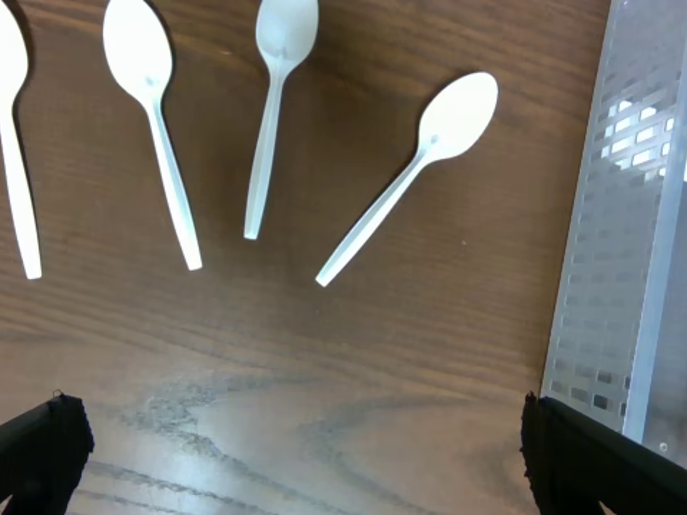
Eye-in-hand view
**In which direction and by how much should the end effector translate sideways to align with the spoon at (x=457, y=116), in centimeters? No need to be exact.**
It comes to 10 cm right.

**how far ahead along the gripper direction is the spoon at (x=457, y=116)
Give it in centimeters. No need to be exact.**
Approx. 23 cm.

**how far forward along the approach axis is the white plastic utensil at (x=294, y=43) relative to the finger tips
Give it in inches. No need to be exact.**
10 in in the pointing direction.

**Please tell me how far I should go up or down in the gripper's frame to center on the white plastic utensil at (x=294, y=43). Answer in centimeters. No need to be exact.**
The gripper should go 7 cm up.

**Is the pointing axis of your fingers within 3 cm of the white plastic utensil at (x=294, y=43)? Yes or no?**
no

